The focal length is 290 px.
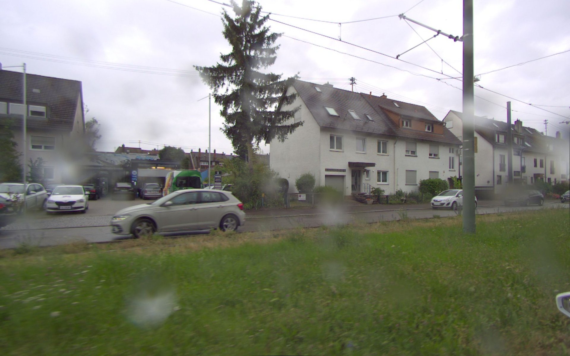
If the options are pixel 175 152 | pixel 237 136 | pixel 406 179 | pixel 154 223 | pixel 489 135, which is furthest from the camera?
pixel 175 152

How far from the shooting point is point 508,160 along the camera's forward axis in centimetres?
4070

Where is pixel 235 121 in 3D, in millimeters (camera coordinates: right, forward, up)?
(-3463, 19574, 3793)

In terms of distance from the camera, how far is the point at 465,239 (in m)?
6.55

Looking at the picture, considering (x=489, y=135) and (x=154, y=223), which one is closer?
(x=154, y=223)

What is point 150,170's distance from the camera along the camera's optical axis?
107 feet

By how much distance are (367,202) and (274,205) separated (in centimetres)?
877

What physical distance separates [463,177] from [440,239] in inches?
82.3

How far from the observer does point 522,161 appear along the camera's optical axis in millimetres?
43466

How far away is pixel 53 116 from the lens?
30.2 metres

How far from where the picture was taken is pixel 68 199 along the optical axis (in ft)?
49.6

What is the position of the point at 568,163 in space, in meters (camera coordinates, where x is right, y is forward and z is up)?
(49.88, 51.92, 2.77)

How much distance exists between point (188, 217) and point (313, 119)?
18.7 metres

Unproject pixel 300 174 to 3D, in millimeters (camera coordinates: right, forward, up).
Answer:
(1116, 24468, 429)

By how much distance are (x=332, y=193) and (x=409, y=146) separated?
13757mm

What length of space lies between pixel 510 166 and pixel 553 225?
132 ft

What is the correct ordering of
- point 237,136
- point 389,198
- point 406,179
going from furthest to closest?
point 406,179 > point 389,198 > point 237,136

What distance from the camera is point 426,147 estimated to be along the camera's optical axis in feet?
106

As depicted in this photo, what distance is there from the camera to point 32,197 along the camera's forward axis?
15.8m

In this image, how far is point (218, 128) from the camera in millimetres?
20792

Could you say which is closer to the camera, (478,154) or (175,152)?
(478,154)

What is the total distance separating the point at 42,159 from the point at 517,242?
37.6m

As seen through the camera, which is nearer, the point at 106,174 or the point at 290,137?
the point at 290,137
